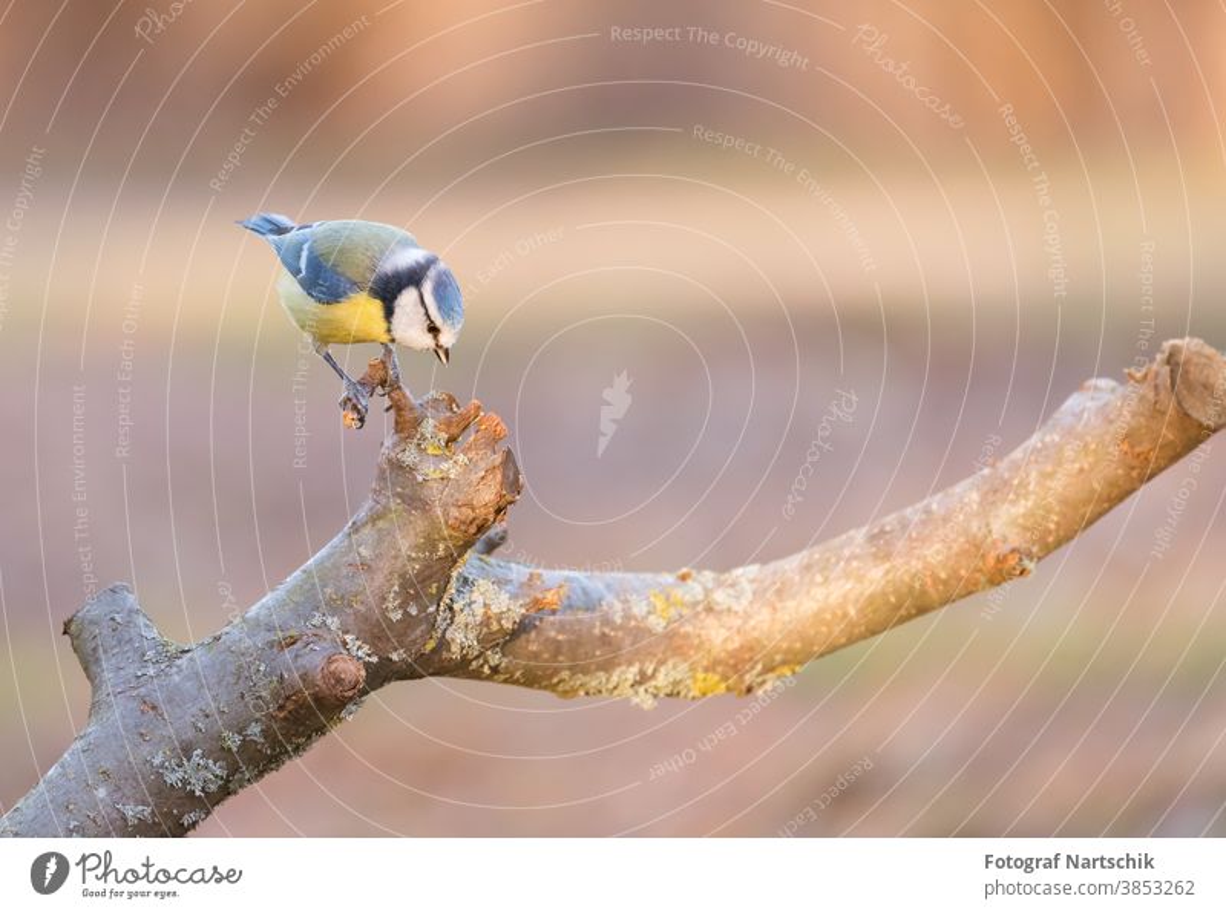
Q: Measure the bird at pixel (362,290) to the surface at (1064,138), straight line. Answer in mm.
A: 481 mm.
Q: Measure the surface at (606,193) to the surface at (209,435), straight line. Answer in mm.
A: 267 mm.
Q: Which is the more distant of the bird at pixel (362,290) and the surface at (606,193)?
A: The surface at (606,193).
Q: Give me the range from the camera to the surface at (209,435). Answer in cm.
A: 109.6 cm.
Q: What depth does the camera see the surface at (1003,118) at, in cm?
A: 109.8 cm.
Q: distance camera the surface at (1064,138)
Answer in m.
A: 1.086 m.
